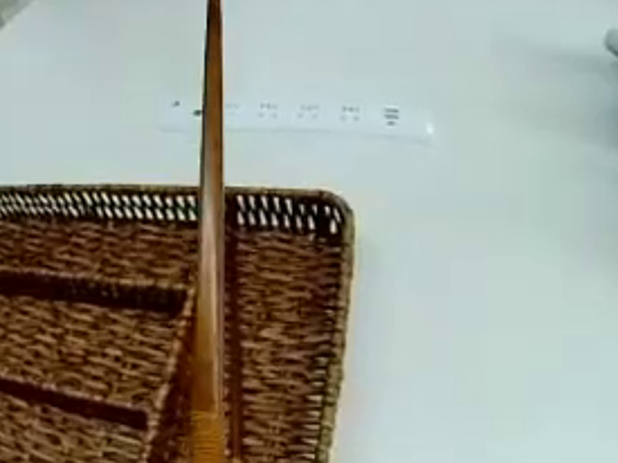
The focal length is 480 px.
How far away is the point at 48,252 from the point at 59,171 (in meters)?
0.114

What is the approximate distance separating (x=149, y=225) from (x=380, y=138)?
0.226m

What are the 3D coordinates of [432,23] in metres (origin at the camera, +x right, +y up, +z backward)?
(0.177, 0.276, -0.582)

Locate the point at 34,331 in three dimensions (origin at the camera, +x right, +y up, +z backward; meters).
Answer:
(-0.211, -0.077, -0.320)

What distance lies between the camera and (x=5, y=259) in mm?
364

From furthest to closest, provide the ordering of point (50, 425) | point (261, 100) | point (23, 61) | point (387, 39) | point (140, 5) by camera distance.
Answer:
point (140, 5) > point (23, 61) > point (387, 39) > point (261, 100) > point (50, 425)

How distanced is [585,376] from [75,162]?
0.500 m

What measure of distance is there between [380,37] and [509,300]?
0.369 m

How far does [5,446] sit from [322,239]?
0.938 ft

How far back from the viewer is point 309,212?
0.350 m

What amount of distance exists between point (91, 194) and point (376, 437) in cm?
28.5

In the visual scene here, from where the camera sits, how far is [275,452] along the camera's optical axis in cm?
26.8

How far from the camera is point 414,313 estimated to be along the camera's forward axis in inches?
12.99

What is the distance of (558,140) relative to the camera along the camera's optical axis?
43.9cm

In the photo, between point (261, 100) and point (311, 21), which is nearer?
point (261, 100)

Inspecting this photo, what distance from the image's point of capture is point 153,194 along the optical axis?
13.79 inches

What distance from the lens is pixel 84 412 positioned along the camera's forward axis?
0.892 feet

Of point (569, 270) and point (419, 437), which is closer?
point (419, 437)

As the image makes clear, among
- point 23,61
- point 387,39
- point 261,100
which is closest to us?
point 261,100

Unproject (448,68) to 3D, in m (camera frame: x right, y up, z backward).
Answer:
(0.168, 0.187, -0.514)

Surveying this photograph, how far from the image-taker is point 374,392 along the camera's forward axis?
29.6 cm

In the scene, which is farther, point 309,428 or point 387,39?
point 387,39

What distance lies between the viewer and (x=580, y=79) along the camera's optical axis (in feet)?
1.673
